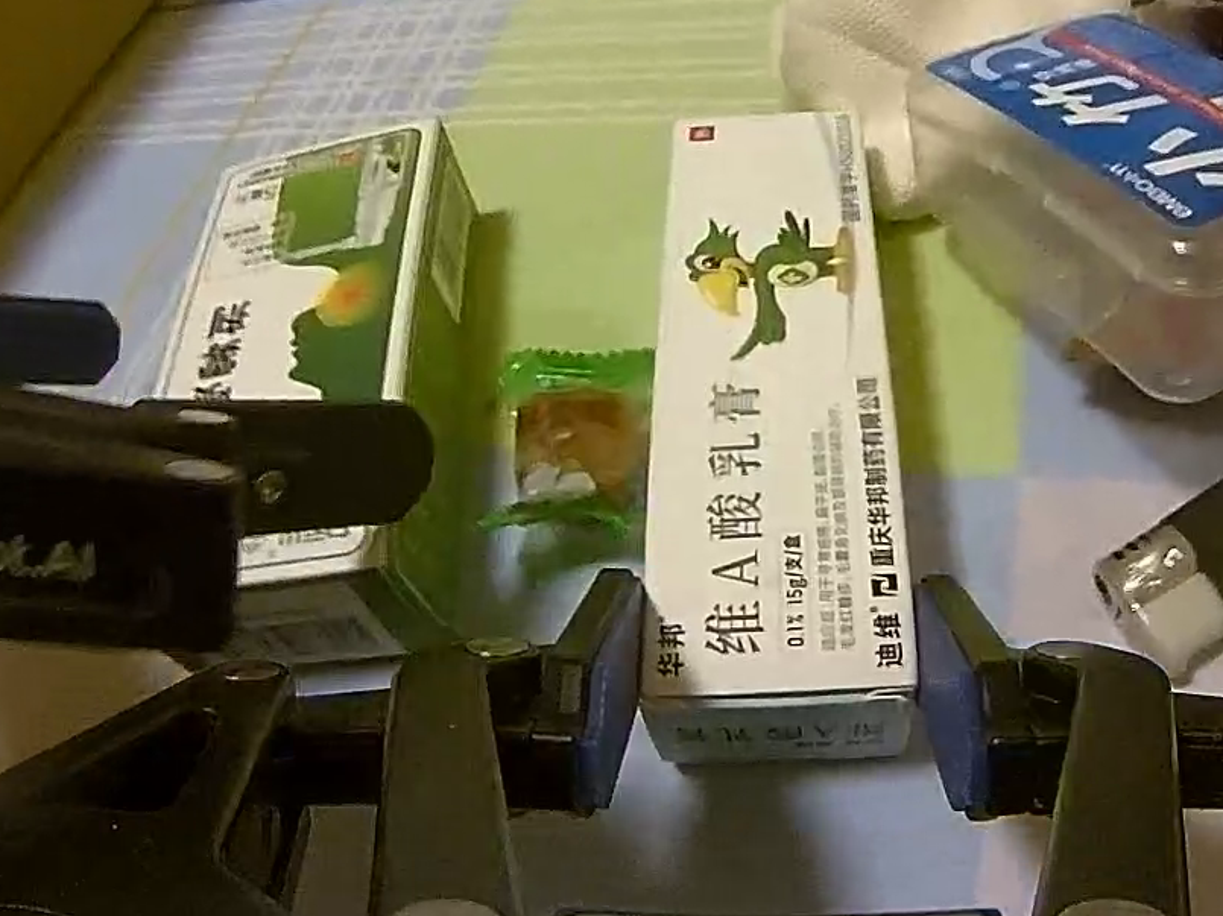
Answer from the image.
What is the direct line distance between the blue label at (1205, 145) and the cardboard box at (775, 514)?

Approx. 0.092 metres

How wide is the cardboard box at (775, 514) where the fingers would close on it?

Approx. 0.034 metres

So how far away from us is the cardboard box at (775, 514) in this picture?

Approx. 0.150 metres

